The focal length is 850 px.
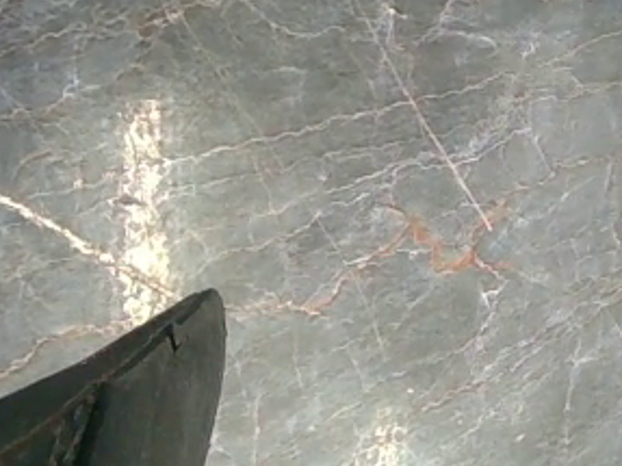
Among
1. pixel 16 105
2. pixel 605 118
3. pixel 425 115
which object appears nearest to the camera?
pixel 16 105

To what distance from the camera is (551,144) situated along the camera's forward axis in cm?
25.5

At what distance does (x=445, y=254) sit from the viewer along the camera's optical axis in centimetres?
25.4

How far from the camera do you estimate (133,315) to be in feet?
0.70

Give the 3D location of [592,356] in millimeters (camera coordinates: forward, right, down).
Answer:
(309, 105, 47)

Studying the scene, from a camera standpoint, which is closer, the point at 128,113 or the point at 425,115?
the point at 128,113

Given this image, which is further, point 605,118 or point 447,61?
point 605,118

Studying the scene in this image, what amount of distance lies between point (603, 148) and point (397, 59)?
0.09m

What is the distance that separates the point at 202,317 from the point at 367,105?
9.9 centimetres

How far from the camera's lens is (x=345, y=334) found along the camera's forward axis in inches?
9.78

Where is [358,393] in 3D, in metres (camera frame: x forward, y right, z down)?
(0.260, 0.015, 0.048)

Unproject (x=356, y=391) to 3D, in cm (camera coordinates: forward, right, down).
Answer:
(25.9, 1.4, 4.7)

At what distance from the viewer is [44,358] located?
0.21 metres

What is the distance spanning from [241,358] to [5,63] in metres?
0.10

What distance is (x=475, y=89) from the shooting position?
0.23 meters

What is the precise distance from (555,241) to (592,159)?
1.18 inches

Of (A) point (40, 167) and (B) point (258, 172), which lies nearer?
(A) point (40, 167)

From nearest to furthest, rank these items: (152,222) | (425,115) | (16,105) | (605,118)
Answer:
(16,105) → (152,222) → (425,115) → (605,118)

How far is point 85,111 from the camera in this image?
0.621 ft

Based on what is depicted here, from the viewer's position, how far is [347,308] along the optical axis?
9.62 inches

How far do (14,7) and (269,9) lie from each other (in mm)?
54

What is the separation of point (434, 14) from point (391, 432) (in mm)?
133

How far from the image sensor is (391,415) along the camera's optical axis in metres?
0.27
